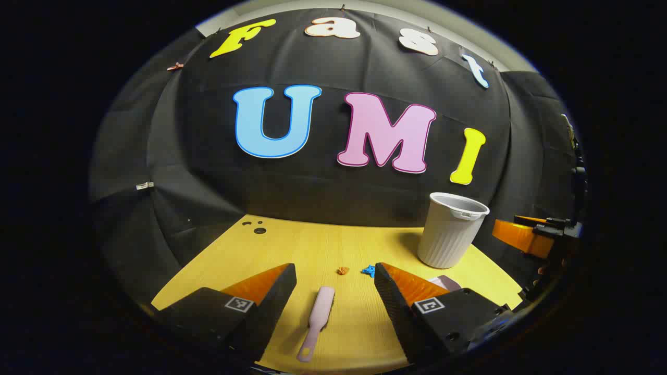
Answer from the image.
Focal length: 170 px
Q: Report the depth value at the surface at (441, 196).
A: 537mm
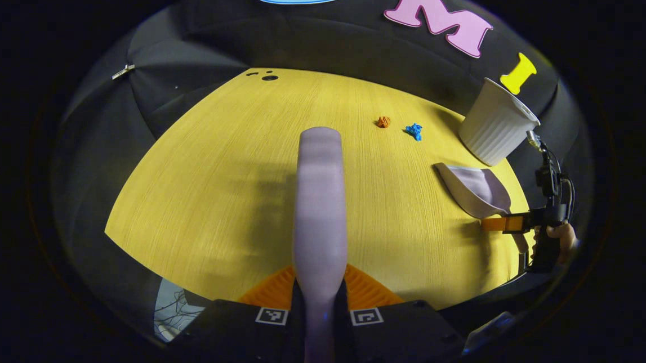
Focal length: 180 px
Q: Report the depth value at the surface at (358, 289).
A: 96mm
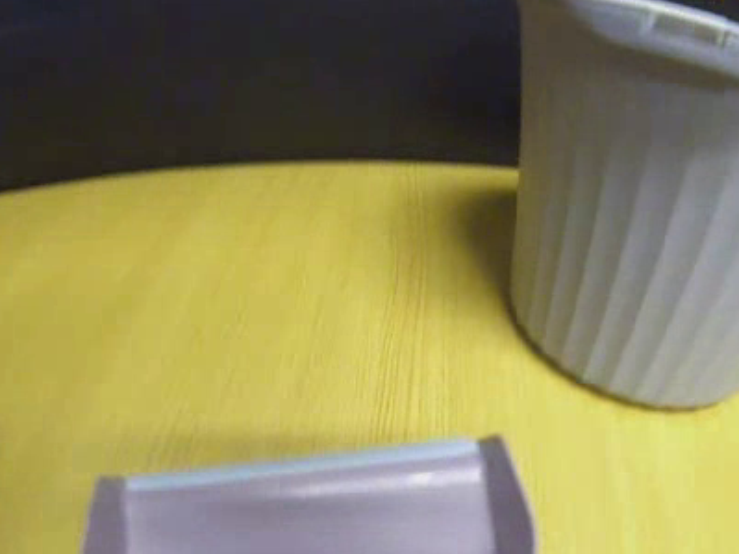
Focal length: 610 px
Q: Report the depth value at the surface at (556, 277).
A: 272mm
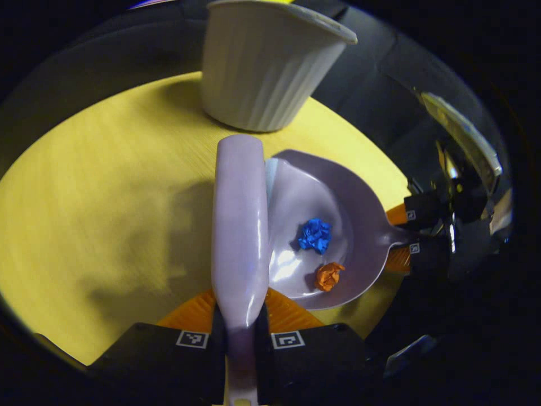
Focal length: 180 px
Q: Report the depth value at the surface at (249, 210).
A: 118mm
